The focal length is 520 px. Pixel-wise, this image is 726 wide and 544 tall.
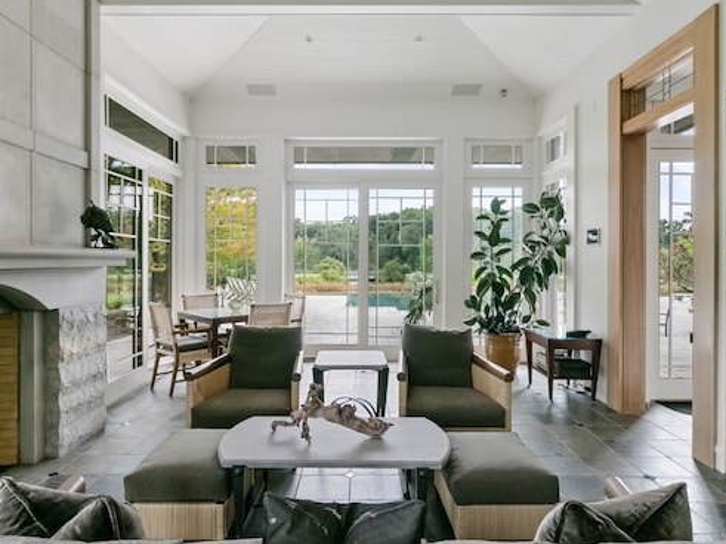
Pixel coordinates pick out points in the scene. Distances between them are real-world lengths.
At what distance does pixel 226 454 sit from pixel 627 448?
120 inches

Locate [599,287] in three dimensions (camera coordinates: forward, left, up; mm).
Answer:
(5345, -2422, -160)

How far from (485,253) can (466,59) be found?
8.04ft

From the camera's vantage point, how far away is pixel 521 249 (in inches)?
281

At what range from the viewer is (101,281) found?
4.42 meters

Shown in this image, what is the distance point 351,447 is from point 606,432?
271 centimetres

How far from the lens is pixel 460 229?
23.5 feet

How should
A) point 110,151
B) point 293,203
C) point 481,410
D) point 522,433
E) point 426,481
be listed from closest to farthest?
point 426,481, point 481,410, point 522,433, point 110,151, point 293,203

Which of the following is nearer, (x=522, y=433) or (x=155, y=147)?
(x=522, y=433)

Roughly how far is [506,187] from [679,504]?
626 cm

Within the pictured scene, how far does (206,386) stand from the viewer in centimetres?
368

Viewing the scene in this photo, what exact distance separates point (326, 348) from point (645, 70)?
500 cm

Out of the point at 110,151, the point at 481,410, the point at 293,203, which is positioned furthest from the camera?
the point at 293,203

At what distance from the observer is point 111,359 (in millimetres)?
5308

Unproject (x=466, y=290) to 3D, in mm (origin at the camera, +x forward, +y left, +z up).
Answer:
(7153, -1417, -254)

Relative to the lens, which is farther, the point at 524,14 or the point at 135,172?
the point at 135,172

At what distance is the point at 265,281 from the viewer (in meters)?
7.15

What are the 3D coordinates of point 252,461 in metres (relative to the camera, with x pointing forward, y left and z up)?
(2.50, 0.53, -0.91)

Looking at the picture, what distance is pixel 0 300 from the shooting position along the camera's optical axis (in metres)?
3.43

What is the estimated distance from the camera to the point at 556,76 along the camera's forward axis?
6279 millimetres

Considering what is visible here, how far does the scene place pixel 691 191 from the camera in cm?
525

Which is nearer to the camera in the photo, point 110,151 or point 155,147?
point 110,151

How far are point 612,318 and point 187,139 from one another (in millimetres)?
5731
